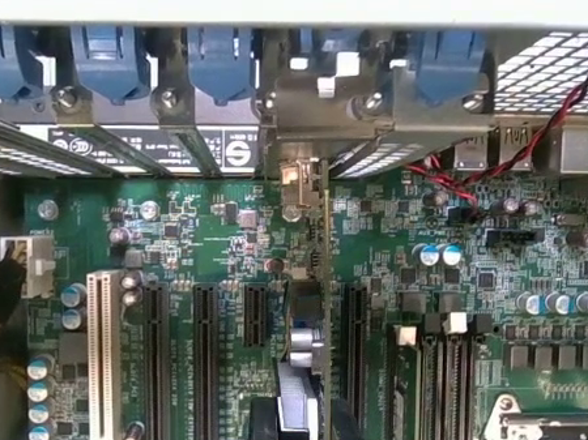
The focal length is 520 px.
Which would the camera see as farther away: pixel (383, 243) or pixel (9, 247)? -> pixel (383, 243)
Which object, pixel (41, 216) or pixel (306, 316), has more distance to the camera? -> pixel (41, 216)
Please determine whether pixel (464, 349) is closer to the camera than pixel (437, 93). Yes or no? -> no
Need depth of pixel (263, 387) from the camera. -> approx. 21.2 cm
